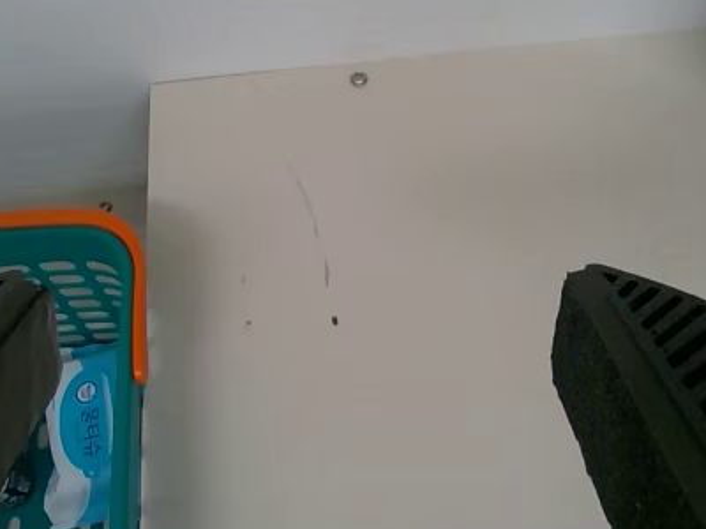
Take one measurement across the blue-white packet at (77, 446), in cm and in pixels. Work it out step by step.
Real size ~ 13.5 cm
Edges: (74, 525), (83, 347)
Size in the image = sqrt((83 - 74)**2 + (525 - 347)**2) = 178 px
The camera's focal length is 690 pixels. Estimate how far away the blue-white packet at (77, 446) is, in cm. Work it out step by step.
Depth = focal length * real size / size in the image = 690 * 13.5 / 178 = 52.3 cm
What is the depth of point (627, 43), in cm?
57.8
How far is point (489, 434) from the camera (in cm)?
42.7
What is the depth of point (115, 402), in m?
0.387
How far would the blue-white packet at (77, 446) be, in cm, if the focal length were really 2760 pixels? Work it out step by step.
Depth = focal length * real size / size in the image = 2760 * 13.5 / 178 = 209.3 cm
